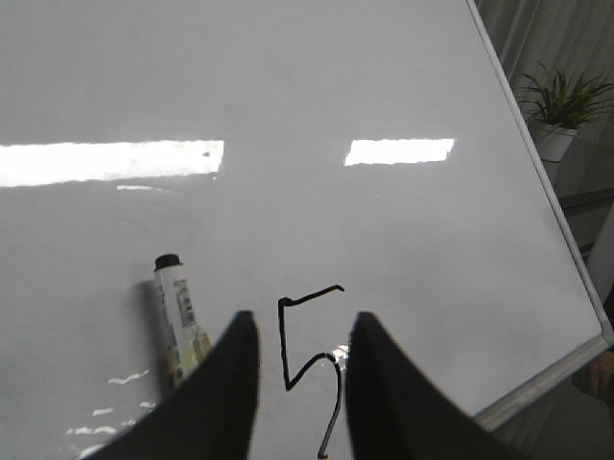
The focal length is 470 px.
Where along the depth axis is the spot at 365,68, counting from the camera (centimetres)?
47.1
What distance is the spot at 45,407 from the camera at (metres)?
0.230
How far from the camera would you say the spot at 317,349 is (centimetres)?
33.4
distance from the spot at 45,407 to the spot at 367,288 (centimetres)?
23.4
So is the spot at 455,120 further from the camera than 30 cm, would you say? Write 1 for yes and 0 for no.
1
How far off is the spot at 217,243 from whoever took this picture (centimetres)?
31.4
